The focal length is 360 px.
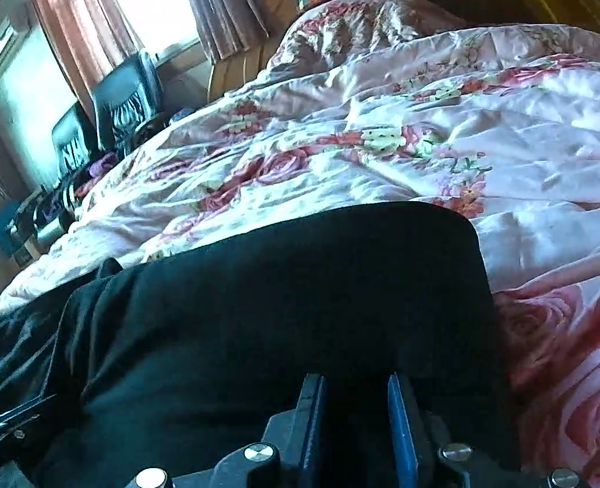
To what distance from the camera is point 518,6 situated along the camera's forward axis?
46.88 inches

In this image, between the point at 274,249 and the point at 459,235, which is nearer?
the point at 459,235

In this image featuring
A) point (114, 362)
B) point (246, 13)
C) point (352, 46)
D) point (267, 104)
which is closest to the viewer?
point (114, 362)

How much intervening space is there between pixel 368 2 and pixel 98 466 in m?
1.532

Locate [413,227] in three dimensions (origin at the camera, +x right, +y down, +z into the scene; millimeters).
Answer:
(52, -8, 159)

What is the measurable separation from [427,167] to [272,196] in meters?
0.161

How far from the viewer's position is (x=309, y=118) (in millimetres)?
617

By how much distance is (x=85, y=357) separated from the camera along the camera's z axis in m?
0.181

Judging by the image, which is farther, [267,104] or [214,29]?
[214,29]

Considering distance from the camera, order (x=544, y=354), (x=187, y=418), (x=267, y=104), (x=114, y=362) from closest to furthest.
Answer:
1. (x=544, y=354)
2. (x=187, y=418)
3. (x=114, y=362)
4. (x=267, y=104)

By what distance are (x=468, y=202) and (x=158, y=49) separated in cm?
233.7

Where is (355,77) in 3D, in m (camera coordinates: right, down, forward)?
(0.091, -0.312, 0.609)

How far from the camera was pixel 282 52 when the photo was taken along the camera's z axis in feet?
4.229

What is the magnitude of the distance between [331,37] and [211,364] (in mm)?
1333

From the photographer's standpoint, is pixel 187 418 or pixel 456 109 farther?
pixel 456 109

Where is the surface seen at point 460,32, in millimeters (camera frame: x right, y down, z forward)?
(274, -405, 534)

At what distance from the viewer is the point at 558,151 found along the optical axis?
22.8 centimetres

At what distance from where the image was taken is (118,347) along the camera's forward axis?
0.170m

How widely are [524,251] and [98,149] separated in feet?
8.568

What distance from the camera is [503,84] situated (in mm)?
358

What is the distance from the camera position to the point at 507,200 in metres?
0.212

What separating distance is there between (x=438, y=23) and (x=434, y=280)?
136.1 cm

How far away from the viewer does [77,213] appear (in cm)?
186.8
